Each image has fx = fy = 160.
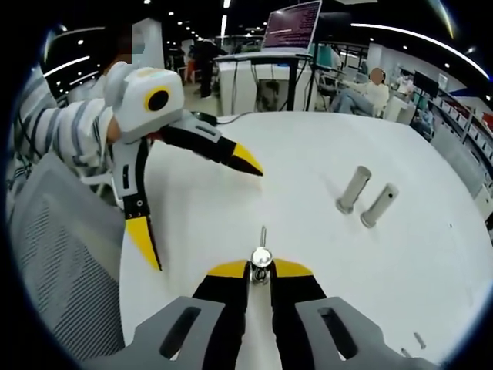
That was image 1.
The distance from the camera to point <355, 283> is 12.5 centimetres.
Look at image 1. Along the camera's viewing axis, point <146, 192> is 20.9 centimetres out.
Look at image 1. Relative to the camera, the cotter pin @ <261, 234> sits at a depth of 17.1 centimetres.
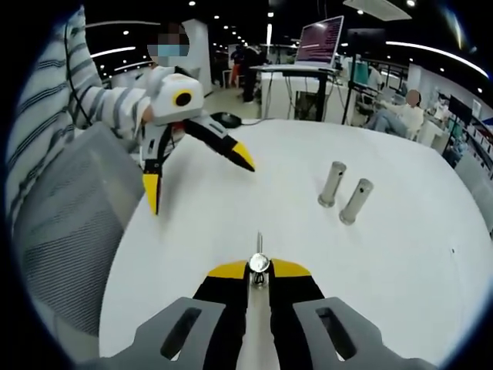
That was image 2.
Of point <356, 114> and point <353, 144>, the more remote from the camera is point <356, 114>.
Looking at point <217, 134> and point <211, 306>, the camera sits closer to point <211, 306>.
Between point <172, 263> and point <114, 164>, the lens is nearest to point <172, 263>.
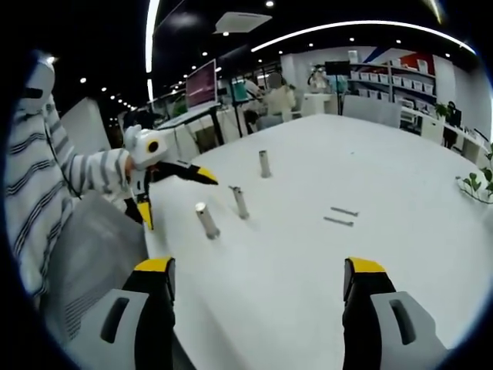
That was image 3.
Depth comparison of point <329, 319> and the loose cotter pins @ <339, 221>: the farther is the loose cotter pins @ <339, 221>.
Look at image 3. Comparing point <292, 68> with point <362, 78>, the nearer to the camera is point <362, 78>.
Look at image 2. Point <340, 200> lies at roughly 22.3 centimetres from the camera.
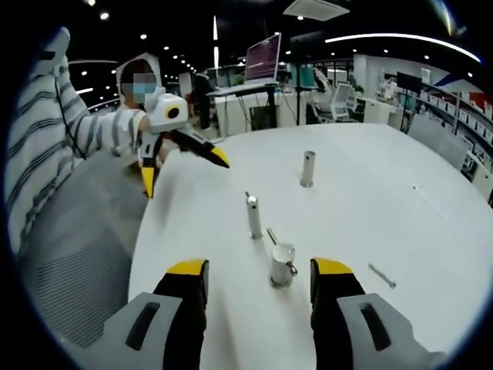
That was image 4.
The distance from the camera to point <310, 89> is 149.3 centimetres.
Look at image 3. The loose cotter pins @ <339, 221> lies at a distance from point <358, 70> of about 549.7 centimetres.
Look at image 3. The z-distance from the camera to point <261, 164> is 38.4 centimetres.
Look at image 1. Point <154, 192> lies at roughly 20.9 centimetres from the camera.
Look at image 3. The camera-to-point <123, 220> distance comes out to 27.7 centimetres.
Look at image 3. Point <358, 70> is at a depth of 316.6 centimetres.
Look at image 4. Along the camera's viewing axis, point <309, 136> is 50.6 centimetres out.
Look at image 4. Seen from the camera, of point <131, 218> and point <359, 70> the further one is point <359, 70>.
